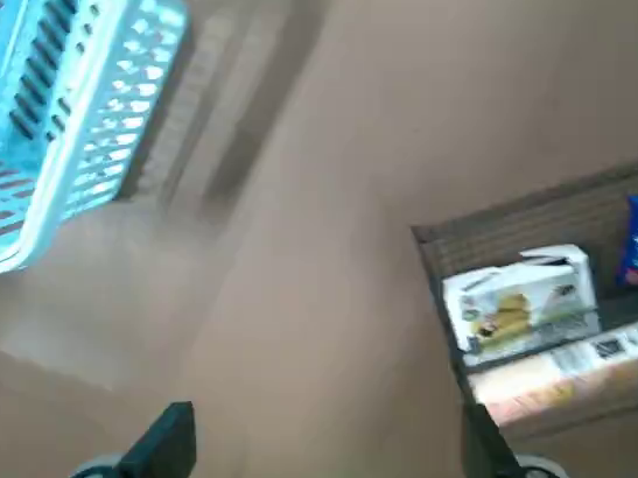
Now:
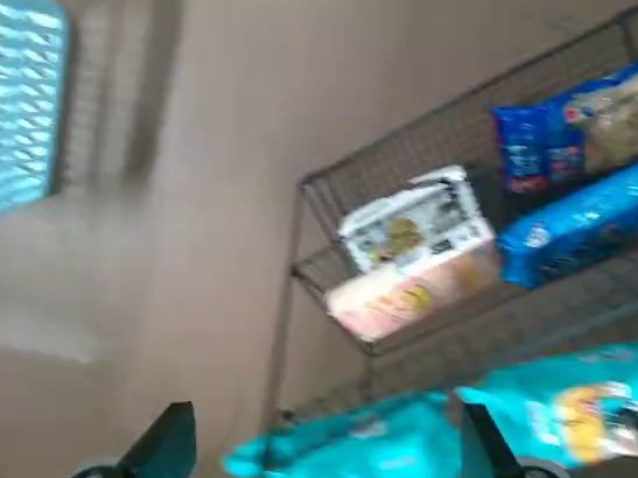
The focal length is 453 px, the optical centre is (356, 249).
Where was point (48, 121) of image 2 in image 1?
[140, 123]
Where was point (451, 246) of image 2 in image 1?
[621, 349]
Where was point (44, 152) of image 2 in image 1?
[127, 154]
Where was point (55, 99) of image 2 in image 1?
[152, 100]
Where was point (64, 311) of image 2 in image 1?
[99, 329]
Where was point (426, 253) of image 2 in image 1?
[593, 353]
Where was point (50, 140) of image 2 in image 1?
[135, 142]
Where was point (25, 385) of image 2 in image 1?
[30, 404]
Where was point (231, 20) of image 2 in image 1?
[367, 54]
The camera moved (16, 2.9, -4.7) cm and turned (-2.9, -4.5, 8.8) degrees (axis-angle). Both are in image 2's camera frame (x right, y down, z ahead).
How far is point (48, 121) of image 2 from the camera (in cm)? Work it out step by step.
In image 1: (140, 123)
Lens distortion: small
Without the rotation = (140, 123) rotated by (2.9, 4.5, -8.8) degrees = (162, 134)
Shift in x = 162 − 48 = 114 px
Pixels from centre = 162 − 356 = -194 px
Depth = (focal length × move right − pixels from centre × move ahead) / shift = (453 × 16 − (-194) × (-4.7)) / 114 = (7248 − 911.8) / 114 = 6336.2 / 114 = 55.6 cm
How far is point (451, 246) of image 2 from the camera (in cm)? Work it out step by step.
In image 1: (621, 349)
Lens distortion: small
Without the rotation = (621, 349) rotated by (2.9, 4.5, -8.8) degrees = (680, 284)
Shift in x = 680 − 451 = 229 px
Pixels from centre = 680 − 356 = 324 px
Depth = (focal length × move right − pixels from centre × move ahead) / shift = (453 × 16 − 324 × (-4.7)) / 229 = (7248 − (-1522.8)) / 229 = 8770.8 / 229 = 38.3 cm
